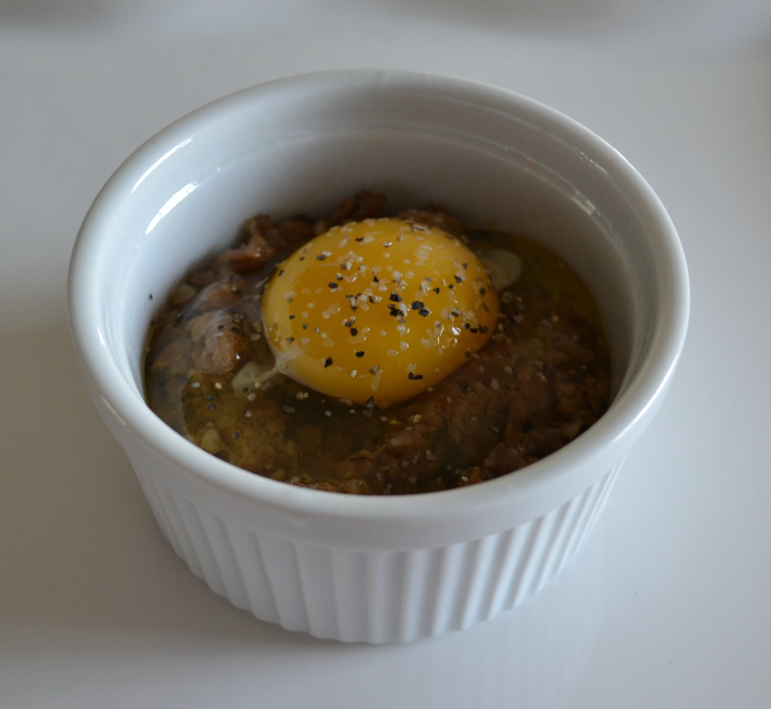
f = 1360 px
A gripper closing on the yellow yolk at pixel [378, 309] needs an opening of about 37 millimeters.
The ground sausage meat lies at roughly 205 millimeters from the camera.
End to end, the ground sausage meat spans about 73 millimeters.
